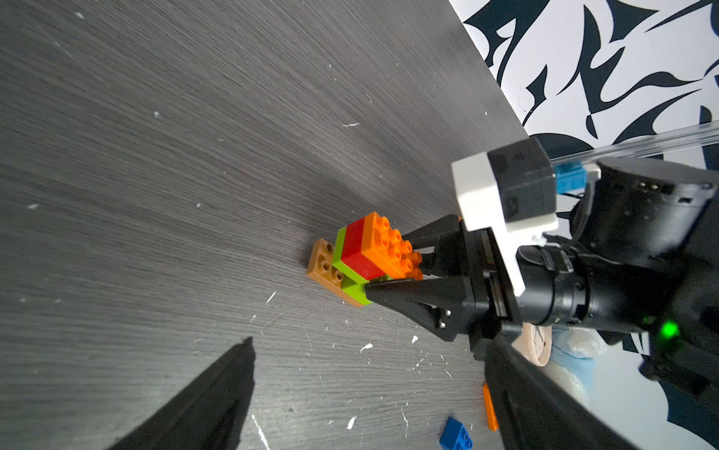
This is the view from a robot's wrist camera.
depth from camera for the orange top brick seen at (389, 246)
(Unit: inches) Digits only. 7.1
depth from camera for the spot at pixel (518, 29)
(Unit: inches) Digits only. 20.1
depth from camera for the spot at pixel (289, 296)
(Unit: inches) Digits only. 8.1
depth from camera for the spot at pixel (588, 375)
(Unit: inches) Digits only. 18.5
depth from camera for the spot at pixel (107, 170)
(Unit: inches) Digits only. 5.6
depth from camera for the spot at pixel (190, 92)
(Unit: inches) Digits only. 6.9
